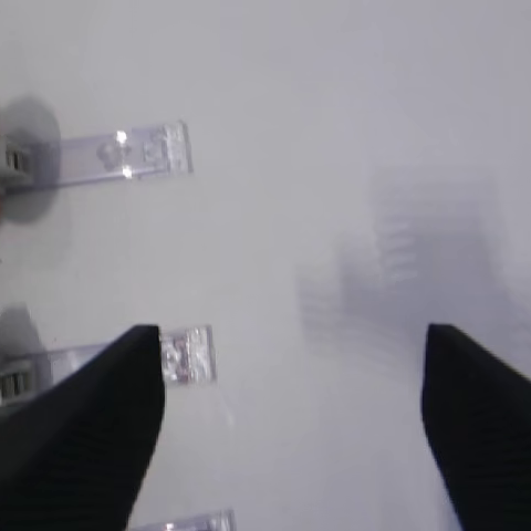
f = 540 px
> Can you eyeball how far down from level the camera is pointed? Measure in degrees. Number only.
86
